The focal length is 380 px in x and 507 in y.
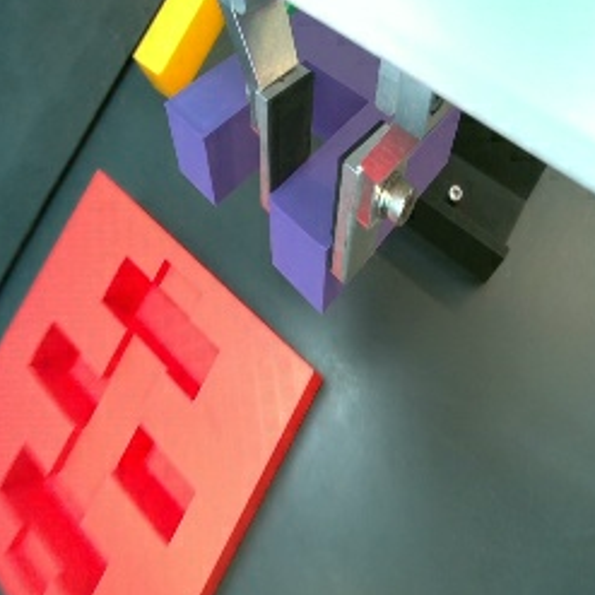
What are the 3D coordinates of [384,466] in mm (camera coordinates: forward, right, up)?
(288, 66, -97)

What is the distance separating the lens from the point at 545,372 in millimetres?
278

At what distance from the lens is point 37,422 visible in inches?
11.47

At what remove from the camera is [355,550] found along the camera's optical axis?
28.2cm

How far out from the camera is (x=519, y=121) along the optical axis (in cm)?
6.6

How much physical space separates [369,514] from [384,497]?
1.4 cm

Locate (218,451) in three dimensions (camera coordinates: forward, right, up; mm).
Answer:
(261, -55, -80)

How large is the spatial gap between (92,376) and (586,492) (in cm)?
39.7

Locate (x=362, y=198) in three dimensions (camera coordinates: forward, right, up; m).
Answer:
(0.119, 0.020, 0.023)

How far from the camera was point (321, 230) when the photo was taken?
14.7cm

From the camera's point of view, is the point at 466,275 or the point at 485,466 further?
the point at 466,275

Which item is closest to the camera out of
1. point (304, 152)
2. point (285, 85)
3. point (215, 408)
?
point (285, 85)

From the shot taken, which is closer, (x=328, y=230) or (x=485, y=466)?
(x=328, y=230)

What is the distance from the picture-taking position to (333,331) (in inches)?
12.34

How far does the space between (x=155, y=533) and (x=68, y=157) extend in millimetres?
304

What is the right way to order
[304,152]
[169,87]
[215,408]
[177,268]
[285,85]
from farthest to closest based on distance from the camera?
[169,87], [177,268], [215,408], [304,152], [285,85]

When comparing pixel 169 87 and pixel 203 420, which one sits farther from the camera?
pixel 169 87

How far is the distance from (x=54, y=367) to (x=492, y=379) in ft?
1.194

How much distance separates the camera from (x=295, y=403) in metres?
0.256

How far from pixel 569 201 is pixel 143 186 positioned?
14.87 inches

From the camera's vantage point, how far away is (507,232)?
0.294 meters

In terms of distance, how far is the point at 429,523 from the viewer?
0.275 meters

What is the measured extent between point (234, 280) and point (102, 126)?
20.9cm
